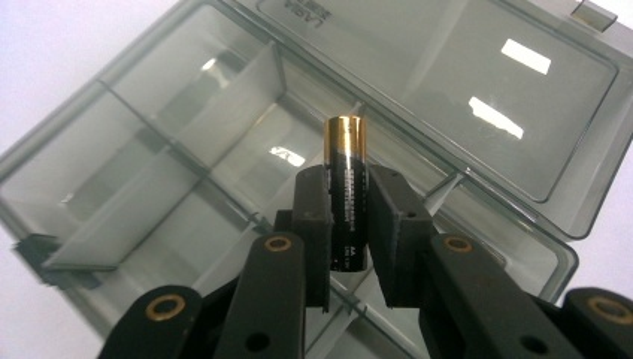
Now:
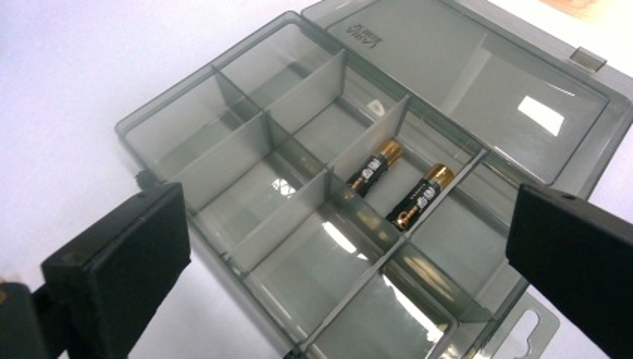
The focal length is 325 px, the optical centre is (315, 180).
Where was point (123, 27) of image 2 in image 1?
[3, 21]
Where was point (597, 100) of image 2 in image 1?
[603, 69]
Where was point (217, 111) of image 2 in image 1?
[131, 129]
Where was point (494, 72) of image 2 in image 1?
[475, 42]
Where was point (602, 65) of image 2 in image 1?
[611, 22]
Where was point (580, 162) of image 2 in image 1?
[581, 156]
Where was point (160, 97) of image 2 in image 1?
[34, 136]
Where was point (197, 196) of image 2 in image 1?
[109, 254]
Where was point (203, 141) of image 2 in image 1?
[120, 170]
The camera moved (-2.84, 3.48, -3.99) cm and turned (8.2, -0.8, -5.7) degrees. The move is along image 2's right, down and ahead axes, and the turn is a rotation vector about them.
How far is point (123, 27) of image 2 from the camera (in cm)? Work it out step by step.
In image 1: (3, 21)
Lens distortion: small
With the camera's turn undone = (3, 21) rotated by (-8.2, 0.8, 5.7) degrees = (44, 50)
Parallax in x = 44 - 123 = -79 px
Pixels from centre = 44 - 315 = -271 px
Depth = (focal length * move right - pixels from centre * move ahead) / parallax = (325 * (-2.84) - (-271) * (-3.99)) / (-79) = (-923 - 1081.29) / (-79) = -2004.29 / (-79) = 25.4 cm
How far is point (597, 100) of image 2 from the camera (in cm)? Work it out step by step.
In image 1: (603, 69)
Lens distortion: small
With the camera's turn undone = (603, 69) rotated by (-8.2, 0.8, 5.7) degrees = (609, 146)
Parallax in y = 146 - 100 = 46 px
Pixels from centre = 146 - 180 = -34 px
Depth = (focal length * move down - pixels from centre * move ahead) / parallax = (325 * 3.48 - (-34) * (-3.99)) / 46 = (1131 - 135.66) / 46 = 995.34 / 46 = 21.6 cm
